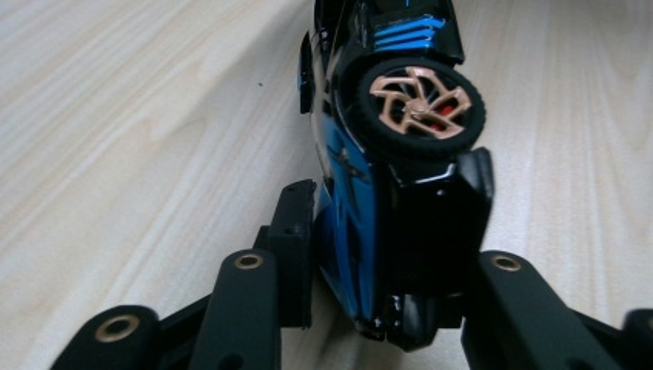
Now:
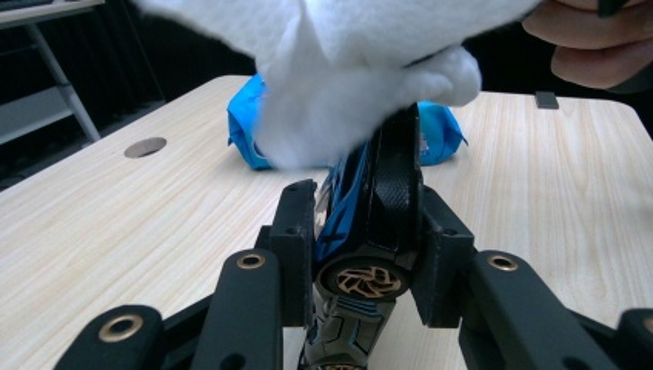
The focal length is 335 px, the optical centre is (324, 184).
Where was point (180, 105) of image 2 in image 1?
out of view
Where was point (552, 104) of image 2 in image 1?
out of view
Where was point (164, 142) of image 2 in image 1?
out of view
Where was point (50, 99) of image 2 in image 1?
out of view
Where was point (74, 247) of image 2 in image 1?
out of view
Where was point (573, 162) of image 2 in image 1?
out of view
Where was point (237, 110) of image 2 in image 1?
out of view
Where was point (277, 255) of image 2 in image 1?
on the gripper
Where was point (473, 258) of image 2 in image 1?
on the gripper
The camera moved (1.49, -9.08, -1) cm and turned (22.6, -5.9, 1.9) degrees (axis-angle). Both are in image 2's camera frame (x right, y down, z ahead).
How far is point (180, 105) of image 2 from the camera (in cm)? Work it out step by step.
In image 1: out of view, so can't triangulate
Depth by eye ≈ 50.7 cm
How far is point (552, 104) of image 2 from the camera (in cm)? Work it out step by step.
In image 1: out of view, so can't triangulate
Depth by eye ≈ 39.0 cm
